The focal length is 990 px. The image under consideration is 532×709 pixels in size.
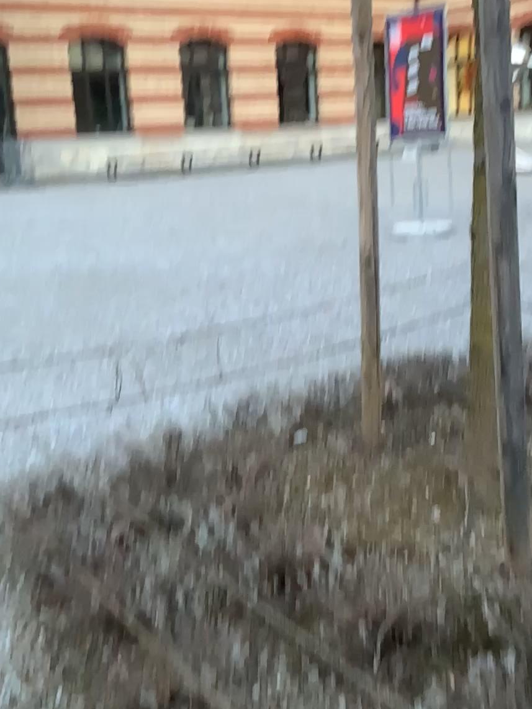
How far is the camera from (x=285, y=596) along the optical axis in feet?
8.95

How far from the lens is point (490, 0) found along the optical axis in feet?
9.23

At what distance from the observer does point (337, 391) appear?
399 centimetres

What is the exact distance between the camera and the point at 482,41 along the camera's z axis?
9.43ft

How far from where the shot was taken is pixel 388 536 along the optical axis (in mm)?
2906

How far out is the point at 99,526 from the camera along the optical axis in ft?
10.1

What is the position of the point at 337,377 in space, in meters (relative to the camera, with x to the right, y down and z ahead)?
(0.30, 0.10, 4.12)

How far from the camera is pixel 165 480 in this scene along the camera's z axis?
125 inches

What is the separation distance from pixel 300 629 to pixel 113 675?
19.8 inches

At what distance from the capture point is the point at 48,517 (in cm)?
323

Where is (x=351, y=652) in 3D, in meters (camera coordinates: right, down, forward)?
(0.21, 0.74, 2.48)

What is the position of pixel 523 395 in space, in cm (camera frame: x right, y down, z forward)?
(100, 16, 379)

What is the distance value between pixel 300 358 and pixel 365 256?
851mm

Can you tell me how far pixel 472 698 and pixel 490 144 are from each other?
1.61 meters

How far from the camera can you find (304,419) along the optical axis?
12.3 feet
